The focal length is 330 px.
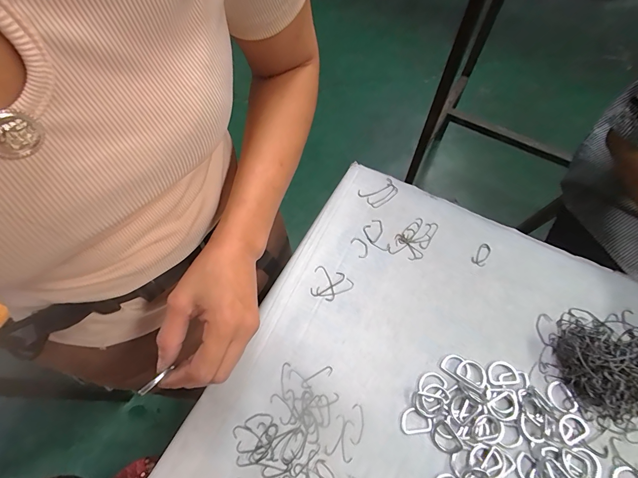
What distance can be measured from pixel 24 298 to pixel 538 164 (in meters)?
1.27

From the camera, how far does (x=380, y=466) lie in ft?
1.17

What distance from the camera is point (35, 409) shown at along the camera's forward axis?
1.10m

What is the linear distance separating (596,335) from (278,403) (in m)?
0.37

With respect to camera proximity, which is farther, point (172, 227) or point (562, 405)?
point (562, 405)

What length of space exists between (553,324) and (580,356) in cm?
5.0

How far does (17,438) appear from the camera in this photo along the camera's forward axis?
106.5cm

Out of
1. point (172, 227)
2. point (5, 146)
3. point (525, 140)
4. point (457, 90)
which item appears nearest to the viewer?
point (5, 146)

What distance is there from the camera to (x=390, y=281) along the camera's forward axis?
43.7 cm

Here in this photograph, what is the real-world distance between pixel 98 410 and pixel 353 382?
45.39 inches

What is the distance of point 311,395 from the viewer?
389 millimetres

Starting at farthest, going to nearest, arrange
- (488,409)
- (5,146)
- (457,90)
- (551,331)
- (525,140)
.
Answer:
(457,90), (525,140), (551,331), (488,409), (5,146)

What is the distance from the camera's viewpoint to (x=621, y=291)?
1.338 feet

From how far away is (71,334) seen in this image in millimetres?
316

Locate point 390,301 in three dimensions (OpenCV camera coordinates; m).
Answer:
(0.092, 0.081, 0.424)

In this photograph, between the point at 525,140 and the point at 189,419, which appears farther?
the point at 525,140

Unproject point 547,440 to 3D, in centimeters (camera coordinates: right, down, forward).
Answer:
(24.4, 21.6, 35.2)

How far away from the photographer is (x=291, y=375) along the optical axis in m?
0.40

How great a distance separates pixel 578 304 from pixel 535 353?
0.281ft

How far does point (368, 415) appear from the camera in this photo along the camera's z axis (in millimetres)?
377

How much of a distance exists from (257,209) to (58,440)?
1328mm

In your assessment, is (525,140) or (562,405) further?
(525,140)

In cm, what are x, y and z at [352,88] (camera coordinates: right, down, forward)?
(18.1, -81.8, 179.2)
